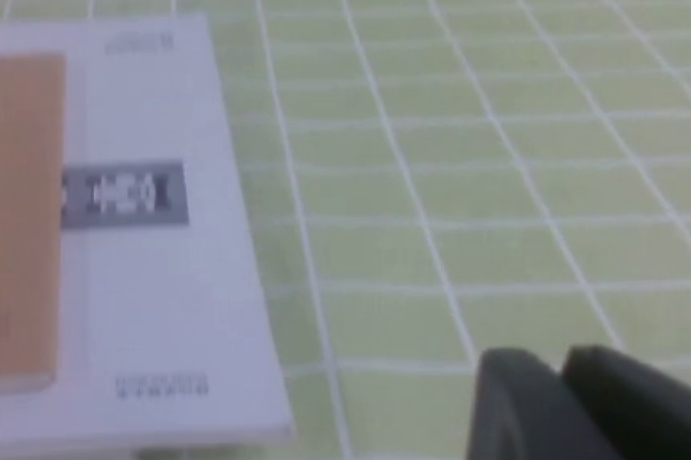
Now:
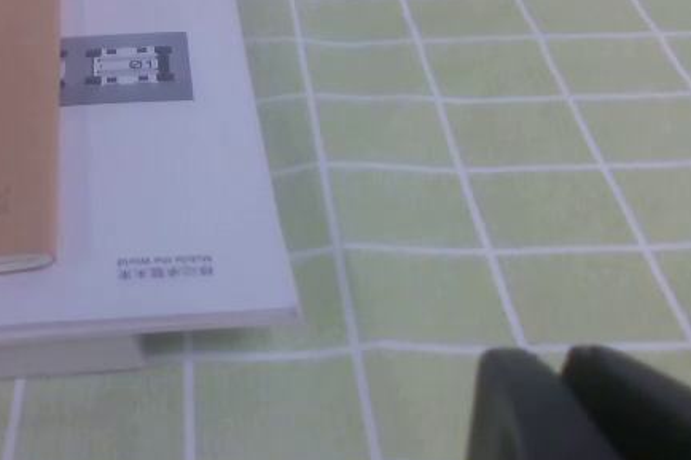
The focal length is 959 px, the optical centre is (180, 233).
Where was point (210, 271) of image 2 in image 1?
[206, 390]
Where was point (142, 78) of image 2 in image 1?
[140, 205]
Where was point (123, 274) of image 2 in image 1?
[121, 393]
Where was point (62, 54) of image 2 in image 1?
[64, 183]
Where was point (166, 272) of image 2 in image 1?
[163, 391]
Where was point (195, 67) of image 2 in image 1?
[190, 193]
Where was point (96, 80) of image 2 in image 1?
[96, 206]
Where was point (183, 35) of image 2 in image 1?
[180, 163]
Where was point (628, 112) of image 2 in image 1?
[608, 234]
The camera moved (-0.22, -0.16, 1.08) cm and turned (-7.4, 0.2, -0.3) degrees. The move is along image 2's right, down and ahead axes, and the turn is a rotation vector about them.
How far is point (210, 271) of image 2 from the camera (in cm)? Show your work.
In image 1: (206, 390)
Lens distortion: small
With the camera's turn undone = (206, 390) rotated by (7.4, -0.2, 0.3) degrees = (202, 265)
Parallax in x = 202 - 210 = -8 px, too small to triangulate
Estimated depth ≈ 27.4 cm
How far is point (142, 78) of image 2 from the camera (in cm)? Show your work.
In image 1: (140, 205)
Lens distortion: small
With the camera's turn undone = (140, 205) rotated by (7.4, -0.2, 0.3) degrees = (137, 80)
Parallax in x = 137 - 142 = -5 px, too small to triangulate
Estimated depth ≈ 34.2 cm
